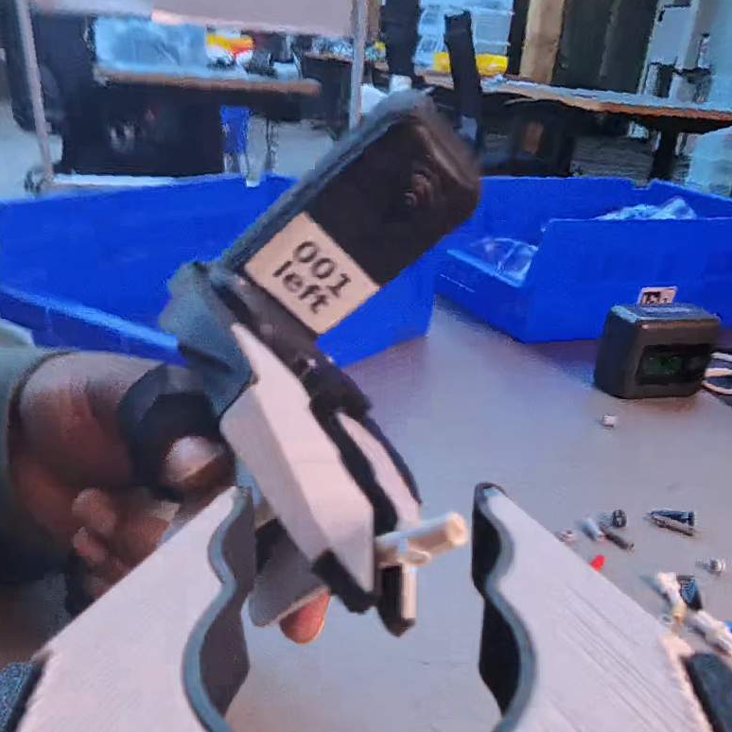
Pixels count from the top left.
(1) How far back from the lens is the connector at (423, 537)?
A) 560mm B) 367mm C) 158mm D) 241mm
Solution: C)
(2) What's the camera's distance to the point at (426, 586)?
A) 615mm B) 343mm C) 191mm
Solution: B)
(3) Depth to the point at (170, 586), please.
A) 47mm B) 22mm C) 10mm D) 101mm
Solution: D)
